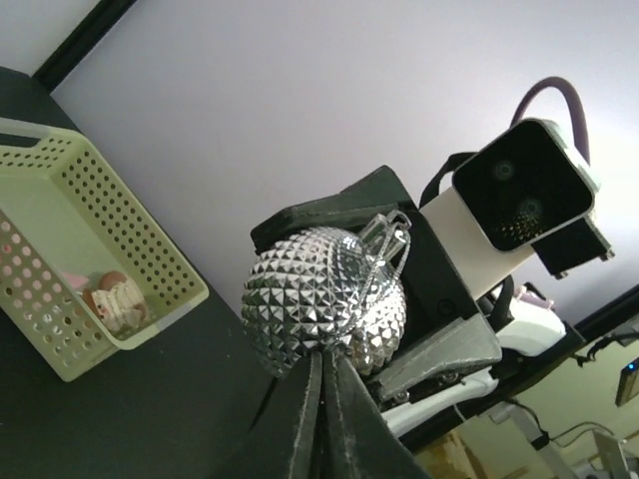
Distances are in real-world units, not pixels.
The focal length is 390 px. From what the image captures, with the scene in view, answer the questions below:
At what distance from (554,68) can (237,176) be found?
1.971ft

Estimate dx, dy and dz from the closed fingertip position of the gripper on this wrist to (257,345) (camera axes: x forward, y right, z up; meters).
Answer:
(0.008, -0.018, 0.006)

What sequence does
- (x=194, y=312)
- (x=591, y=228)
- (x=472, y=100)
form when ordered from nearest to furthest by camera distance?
(x=591, y=228) < (x=194, y=312) < (x=472, y=100)

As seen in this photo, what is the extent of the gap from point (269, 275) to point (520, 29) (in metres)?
0.77

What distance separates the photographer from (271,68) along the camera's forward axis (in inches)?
28.57

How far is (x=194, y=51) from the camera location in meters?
0.73

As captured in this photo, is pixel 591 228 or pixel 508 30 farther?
pixel 508 30

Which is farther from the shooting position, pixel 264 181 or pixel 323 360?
pixel 264 181

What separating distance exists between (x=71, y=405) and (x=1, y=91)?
53.5 centimetres

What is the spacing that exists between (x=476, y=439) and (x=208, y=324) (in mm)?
2539

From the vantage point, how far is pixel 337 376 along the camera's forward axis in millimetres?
78

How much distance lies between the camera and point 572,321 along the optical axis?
737 mm

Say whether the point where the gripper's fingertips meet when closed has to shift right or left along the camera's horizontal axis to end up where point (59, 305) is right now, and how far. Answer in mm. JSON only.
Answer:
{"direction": "left", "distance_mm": 247}

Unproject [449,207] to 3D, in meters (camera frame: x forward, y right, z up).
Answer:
(0.177, 0.058, 0.016)

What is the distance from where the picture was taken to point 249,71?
0.73 metres

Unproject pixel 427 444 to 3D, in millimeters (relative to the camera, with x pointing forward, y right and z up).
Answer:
(770, 212, -401)

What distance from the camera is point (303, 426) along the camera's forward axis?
6.0 cm

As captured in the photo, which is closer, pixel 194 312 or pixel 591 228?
pixel 591 228

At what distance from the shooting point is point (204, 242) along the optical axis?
0.79 metres

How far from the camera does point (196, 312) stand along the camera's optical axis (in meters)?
0.65

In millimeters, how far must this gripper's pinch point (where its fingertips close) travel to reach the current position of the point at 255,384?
601

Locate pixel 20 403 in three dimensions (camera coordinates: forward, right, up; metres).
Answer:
(0.341, -0.264, -0.142)

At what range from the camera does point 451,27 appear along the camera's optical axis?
2.227 feet

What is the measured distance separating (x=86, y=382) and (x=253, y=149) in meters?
0.49

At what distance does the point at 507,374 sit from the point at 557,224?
15.70 inches

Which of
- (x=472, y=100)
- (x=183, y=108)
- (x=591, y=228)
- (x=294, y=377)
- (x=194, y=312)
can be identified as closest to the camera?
(x=294, y=377)

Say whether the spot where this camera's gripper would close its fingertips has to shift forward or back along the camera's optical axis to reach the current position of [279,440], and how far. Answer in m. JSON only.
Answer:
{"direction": "back", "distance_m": 0.039}
